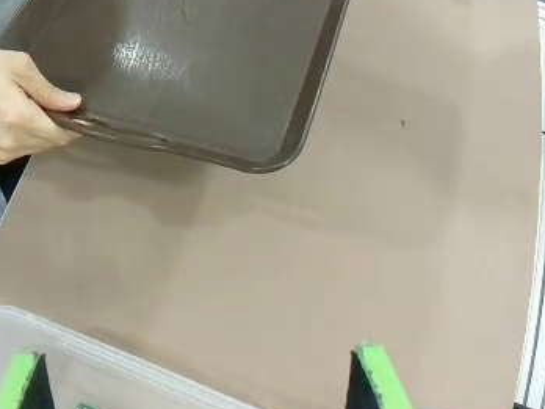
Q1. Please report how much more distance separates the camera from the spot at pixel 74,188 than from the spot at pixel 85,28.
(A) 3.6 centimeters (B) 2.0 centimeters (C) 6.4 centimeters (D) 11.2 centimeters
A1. D

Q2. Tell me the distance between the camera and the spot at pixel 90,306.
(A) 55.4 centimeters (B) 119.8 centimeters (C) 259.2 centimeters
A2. A

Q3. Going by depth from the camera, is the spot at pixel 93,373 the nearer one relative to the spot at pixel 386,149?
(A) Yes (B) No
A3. A

